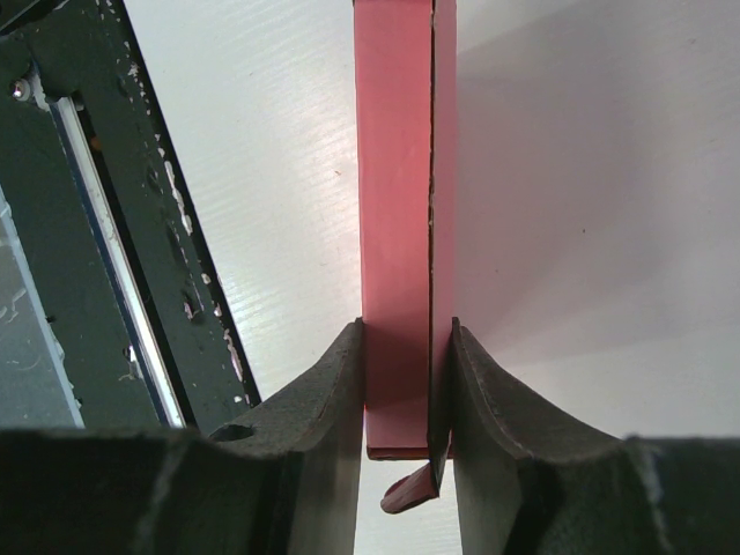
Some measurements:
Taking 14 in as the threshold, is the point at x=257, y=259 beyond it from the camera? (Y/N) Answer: N
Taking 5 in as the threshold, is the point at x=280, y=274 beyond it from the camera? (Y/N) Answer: Y
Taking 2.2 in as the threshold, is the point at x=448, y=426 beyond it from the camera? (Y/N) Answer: Y
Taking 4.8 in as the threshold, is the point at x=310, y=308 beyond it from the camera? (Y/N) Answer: Y
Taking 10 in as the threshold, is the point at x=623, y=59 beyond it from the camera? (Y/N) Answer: N
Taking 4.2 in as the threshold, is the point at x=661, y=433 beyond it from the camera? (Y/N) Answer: Y
